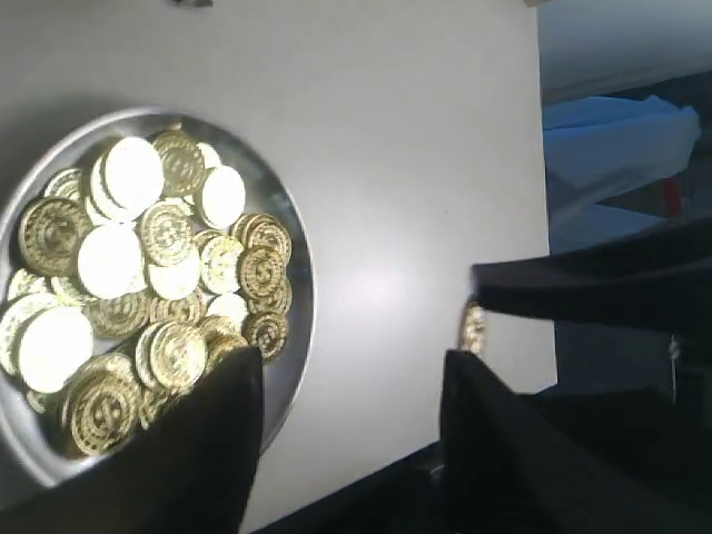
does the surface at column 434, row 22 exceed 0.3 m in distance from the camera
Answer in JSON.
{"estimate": true}

